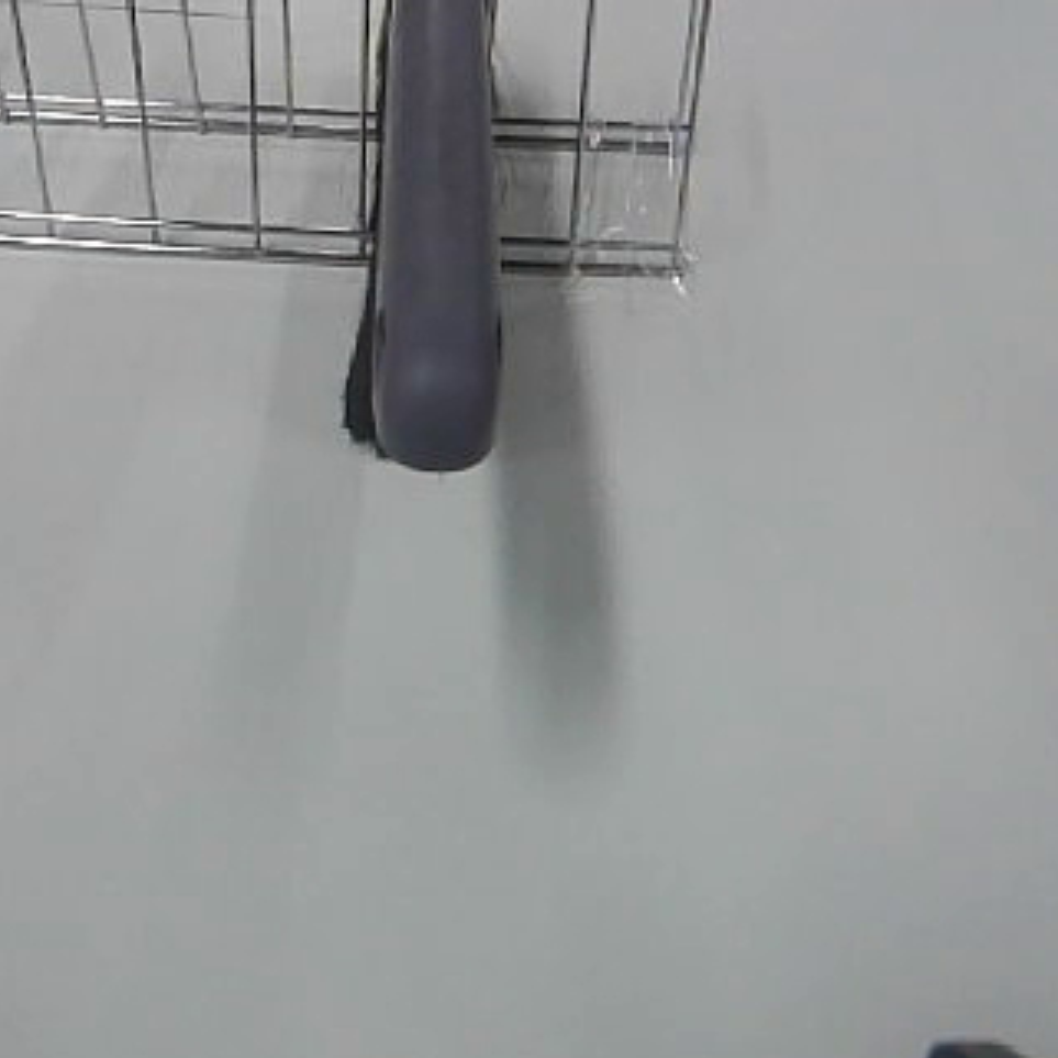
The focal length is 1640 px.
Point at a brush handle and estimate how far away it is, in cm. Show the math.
Pixel: (436, 245)
Edges: (381, 232), (497, 237)
Apparent size = √((497 - 381)² + (237 - 232)²) = 116 px
Actual size ≈ 2.5 cm
Distance from the camera = focal length · actual size / apparent size = 1640 · 2.5 / 116 = 35.3 cm
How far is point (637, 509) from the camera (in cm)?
50.5
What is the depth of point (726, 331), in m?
0.561
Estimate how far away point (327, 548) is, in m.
0.491
